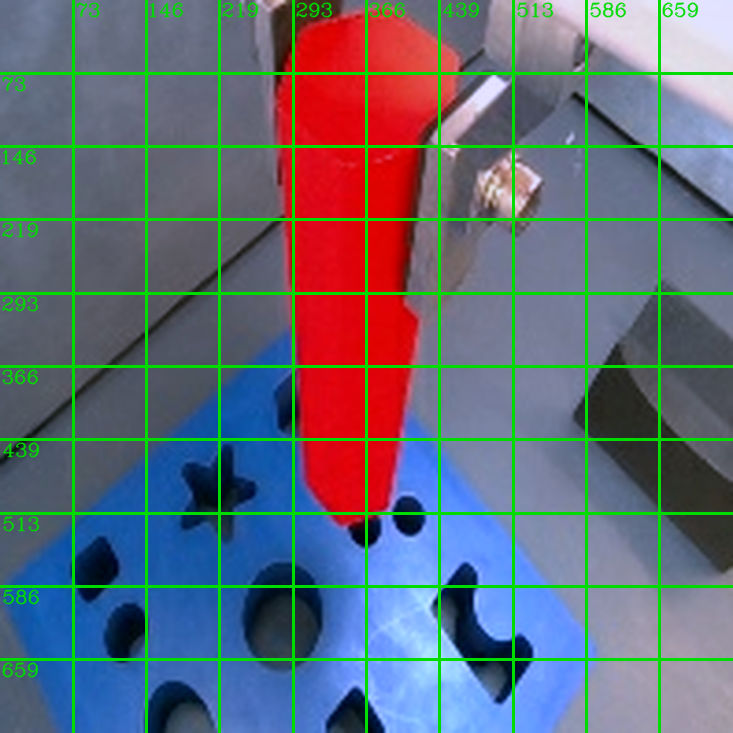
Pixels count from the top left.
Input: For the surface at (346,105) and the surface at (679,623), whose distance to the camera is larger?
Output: the surface at (679,623)
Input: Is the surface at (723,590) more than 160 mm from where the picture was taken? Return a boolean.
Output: true
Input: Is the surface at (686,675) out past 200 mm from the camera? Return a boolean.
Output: true
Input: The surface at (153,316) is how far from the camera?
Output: about 427 mm
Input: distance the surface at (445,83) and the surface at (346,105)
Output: about 23 mm
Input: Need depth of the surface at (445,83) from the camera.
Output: about 131 mm
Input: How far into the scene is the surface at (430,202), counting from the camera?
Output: about 125 mm
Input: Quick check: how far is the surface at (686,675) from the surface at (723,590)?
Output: about 55 mm
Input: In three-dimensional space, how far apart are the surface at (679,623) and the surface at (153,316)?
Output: about 391 mm
